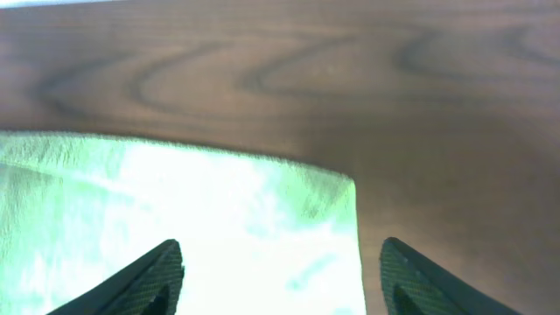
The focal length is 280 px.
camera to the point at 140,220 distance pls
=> 221 millimetres
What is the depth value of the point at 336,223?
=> 212 millimetres
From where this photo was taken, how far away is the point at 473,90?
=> 235 millimetres
